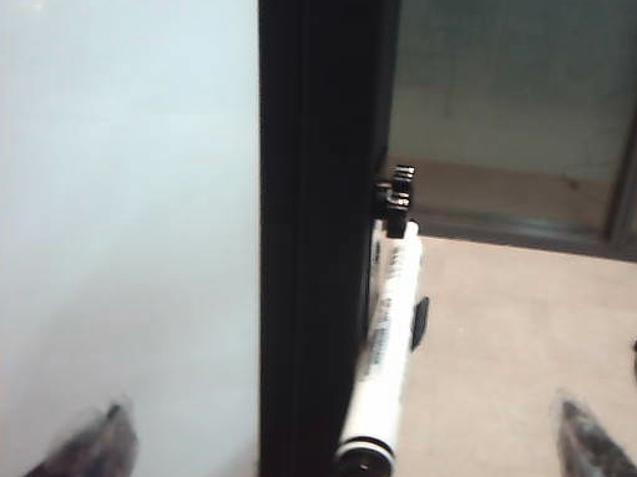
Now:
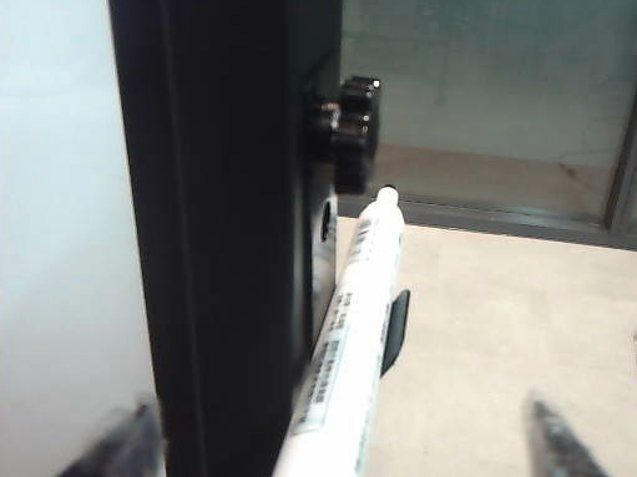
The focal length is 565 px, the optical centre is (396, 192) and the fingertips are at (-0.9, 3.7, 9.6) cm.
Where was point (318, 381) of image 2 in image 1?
[374, 352]
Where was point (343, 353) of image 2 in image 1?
[388, 337]
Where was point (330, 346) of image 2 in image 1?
[380, 332]
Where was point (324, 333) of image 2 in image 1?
[374, 323]
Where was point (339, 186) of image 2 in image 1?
[389, 234]
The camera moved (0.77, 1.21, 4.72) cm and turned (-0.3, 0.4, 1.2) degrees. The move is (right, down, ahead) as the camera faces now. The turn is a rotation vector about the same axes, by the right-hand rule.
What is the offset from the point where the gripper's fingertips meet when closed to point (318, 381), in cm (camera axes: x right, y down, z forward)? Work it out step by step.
In image 1: (374, 352)
Lens distortion: small
With the camera's turn undone = (374, 352) rotated by (0.3, -0.4, -1.2) degrees = (373, 349)
Shift in x = 373 - 318 = 55 px
Pixels from centre = 373 - 396 = -23 px
Depth = (focal length * move right - pixels from centre * move ahead) / shift = (565 * 0.77 - (-23) * 4.72) / 55 = (435.05 - (-108.56)) / 55 = 543.61 / 55 = 9.9 cm
Right of the camera = (x - centre x) * depth / focal length = (318 - 396) * 9.9 / 565 = -1.4 cm
Down from the camera = (y - centre y) * depth / focal length = (381 - 192) * 9.9 / 565 = 3.3 cm
From the fingertips = (right, down, depth) - fingertips = (-1.4, 3.3, 9.9) - (-0.9, 3.7, 9.6) = (-0.5, -0.4, 0.3) cm
Would closing now pinch that exact spot? yes
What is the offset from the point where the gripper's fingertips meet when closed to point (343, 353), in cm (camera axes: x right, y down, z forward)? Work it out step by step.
In image 1: (388, 337)
Lens distortion: small
With the camera's turn undone = (388, 337) rotated by (0.3, -0.4, -1.2) degrees = (387, 334)
Shift in x = 387 - 343 = 44 px
Pixels from centre = 387 - 396 = -9 px
Depth = (focal length * move right - pixels from centre * move ahead) / shift = (565 * 0.77 - (-9) * 4.72) / 44 = (435.05 - (-42.48)) / 44 = 477.53 / 44 = 10.9 cm
Right of the camera = (x - centre x) * depth / focal length = (343 - 396) * 10.9 / 565 = -1.0 cm
Down from the camera = (y - centre y) * depth / focal length = (353 - 192) * 10.9 / 565 = 3.1 cm
From the fingertips = (right, down, depth) - fingertips = (-1.0, 3.1, 10.9) - (-0.9, 3.7, 9.6) = (-0.1, -0.6, 1.3) cm
Would closing now pinch that exact spot? maybe
